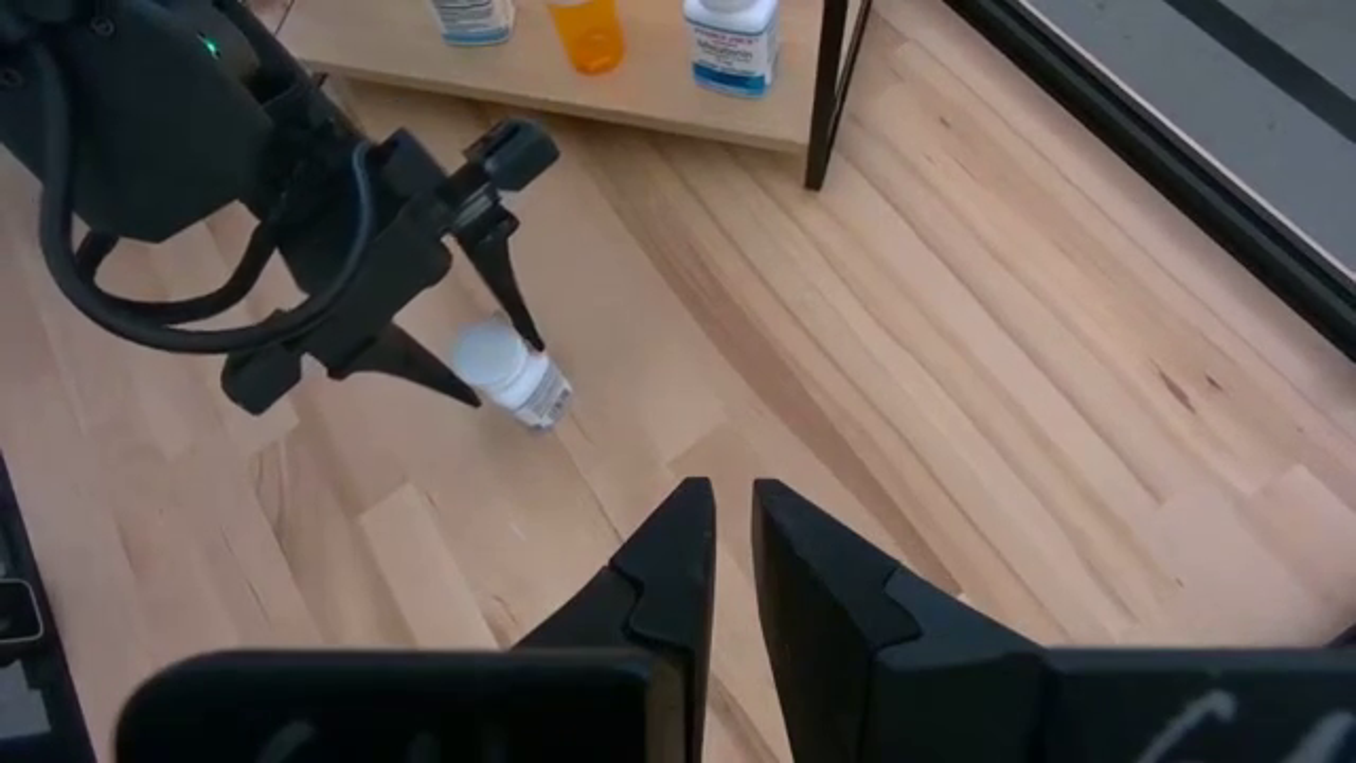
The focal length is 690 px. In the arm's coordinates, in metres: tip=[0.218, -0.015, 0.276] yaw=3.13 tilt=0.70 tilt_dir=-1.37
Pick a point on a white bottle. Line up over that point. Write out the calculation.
White bottle: at (717, 39)
Spot straight below the gripper: (778, 579)
Error right in the image: about -0.019 m
Error up in the image: about 0.287 m
Image right, in the arm's axes = (cos(yaw), sin(yaw)) = (cos(3.13), sin(3.13)) = (-1.000, 0.012)
Image up, in the arm's axes = (-sin(yaw), cos(yaw)) = (-0.012, -1.000)
Move = error right * image right + error up * image up = -0.019 * (-1.000, 0.012) + 0.287 * (-0.012, -1.000) = (0.016, -0.287) m
New position = tip + move = (0.218, -0.015) + (0.016, -0.287) = (0.234, -0.302) m
Length of the move = sqrt(0.016^2 + (-0.287)^2) = 0.287 m
Lined up already (within 0.02 m)? 0.287 >= 0.02, so no
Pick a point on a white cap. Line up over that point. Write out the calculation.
White cap: at (492, 348)
Spot straight below the gripper: (778, 579)
Error right in the image: about -0.139 m
Error up in the image: about 0.112 m
Image right, in the arm's axes = (cos(yaw), sin(yaw)) = (cos(3.13), sin(3.13)) = (-1.000, 0.012)
Image up, in the arm's axes = (-sin(yaw), cos(yaw)) = (-0.012, -1.000)
Move = error right * image right + error up * image up = -0.139 * (-1.000, 0.012) + 0.112 * (-0.012, -1.000) = (0.138, -0.114) m
New position = tip + move = (0.218, -0.015) + (0.138, -0.114) = (0.356, -0.129) m
Length of the move = sqrt(0.138^2 + (-0.114)^2) = 0.179 m
Lined up already (within 0.02 m)? 0.179 >= 0.02, so no
